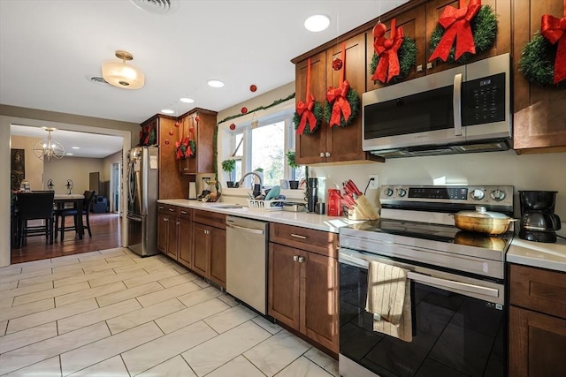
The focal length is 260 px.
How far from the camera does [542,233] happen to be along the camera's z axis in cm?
126

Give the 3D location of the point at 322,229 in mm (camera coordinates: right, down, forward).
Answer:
(252, 260, 1648)

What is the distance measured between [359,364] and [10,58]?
3.74 meters

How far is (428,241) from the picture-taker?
1190 mm

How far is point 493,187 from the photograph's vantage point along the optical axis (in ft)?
4.94

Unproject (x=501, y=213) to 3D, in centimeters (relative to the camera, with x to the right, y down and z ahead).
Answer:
(123, 14, 145)

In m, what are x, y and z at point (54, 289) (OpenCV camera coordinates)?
(-2.47, 1.09, 2.79)

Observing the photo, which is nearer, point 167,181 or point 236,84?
point 236,84

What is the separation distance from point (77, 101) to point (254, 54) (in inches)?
114

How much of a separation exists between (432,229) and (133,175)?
4.26m

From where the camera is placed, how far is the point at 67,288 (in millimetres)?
2805

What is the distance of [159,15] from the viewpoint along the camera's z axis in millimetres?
1755

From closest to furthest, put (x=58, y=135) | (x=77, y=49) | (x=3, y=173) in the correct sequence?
(x=77, y=49) < (x=3, y=173) < (x=58, y=135)

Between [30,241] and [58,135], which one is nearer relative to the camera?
[30,241]

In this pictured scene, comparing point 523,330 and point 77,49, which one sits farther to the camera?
point 77,49

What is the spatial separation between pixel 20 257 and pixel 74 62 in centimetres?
346

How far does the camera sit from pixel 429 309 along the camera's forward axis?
1.19 metres

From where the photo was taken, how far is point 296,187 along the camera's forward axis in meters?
2.73

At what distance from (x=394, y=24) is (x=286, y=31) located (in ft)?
2.46

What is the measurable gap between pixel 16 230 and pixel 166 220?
10.7 feet

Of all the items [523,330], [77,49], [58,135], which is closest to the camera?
[523,330]

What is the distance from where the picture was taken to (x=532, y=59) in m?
1.17

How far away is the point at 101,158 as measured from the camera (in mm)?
11820
